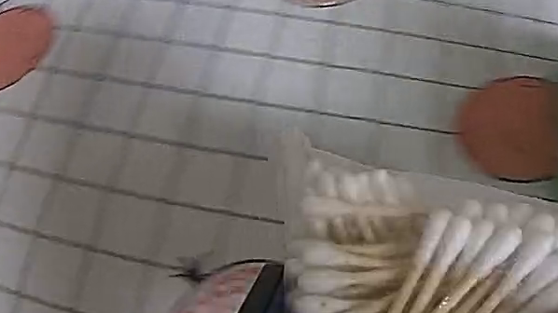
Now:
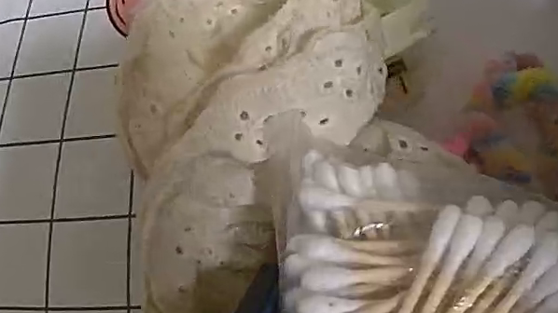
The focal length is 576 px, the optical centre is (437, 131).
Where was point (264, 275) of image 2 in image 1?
on the gripper
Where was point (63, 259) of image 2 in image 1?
out of view
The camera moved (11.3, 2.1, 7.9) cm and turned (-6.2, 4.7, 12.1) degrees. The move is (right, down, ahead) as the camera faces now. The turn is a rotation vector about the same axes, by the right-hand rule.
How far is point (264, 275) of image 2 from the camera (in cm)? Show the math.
Match in image 1: it moves with the camera, so can't triangulate
Depth by eye ≈ 10.2 cm
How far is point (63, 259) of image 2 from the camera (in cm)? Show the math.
Match in image 1: out of view, so can't triangulate
Depth by eye ≈ 14.9 cm
